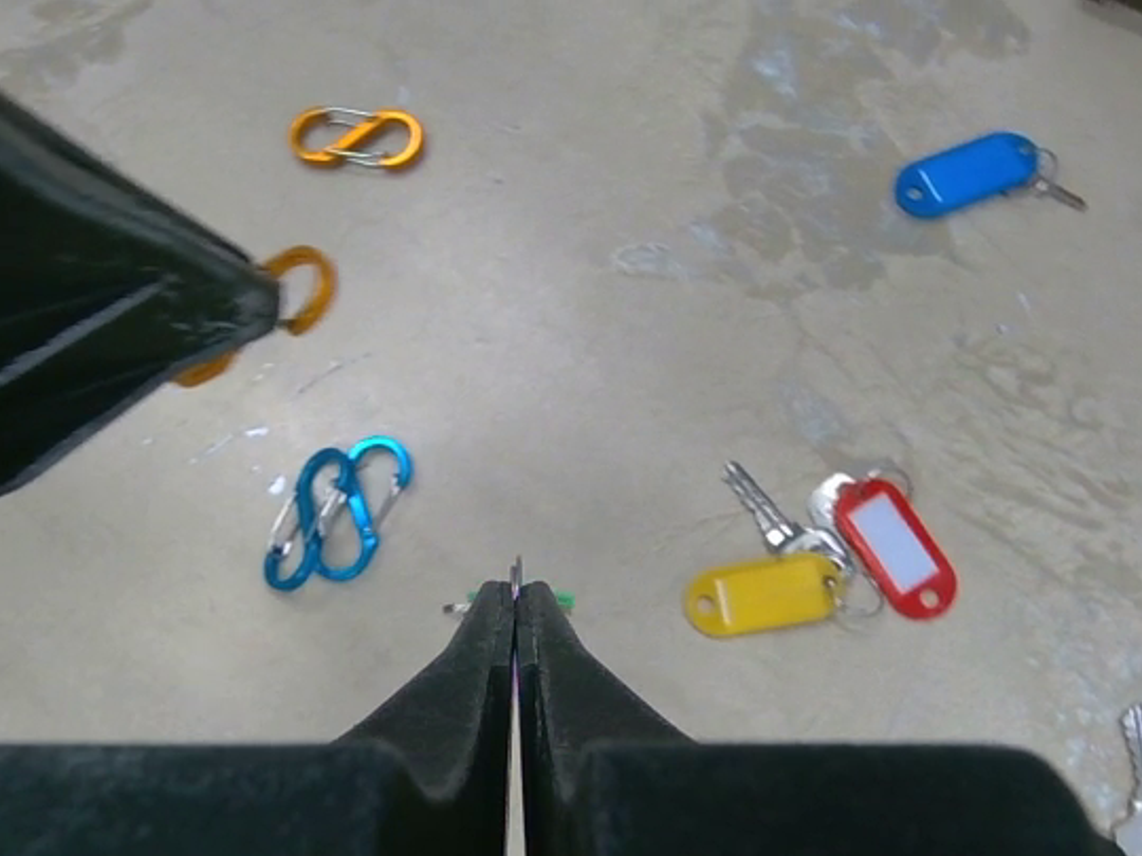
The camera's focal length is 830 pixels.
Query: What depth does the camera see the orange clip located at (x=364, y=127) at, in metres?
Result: 0.309 m
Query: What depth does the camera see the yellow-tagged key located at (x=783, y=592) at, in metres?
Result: 0.263 m
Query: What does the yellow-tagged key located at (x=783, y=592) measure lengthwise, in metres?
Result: 0.049 m
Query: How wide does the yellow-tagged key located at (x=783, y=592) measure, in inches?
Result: 0.9 in
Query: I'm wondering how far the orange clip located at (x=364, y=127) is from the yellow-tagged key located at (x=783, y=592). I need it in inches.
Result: 8.9 in
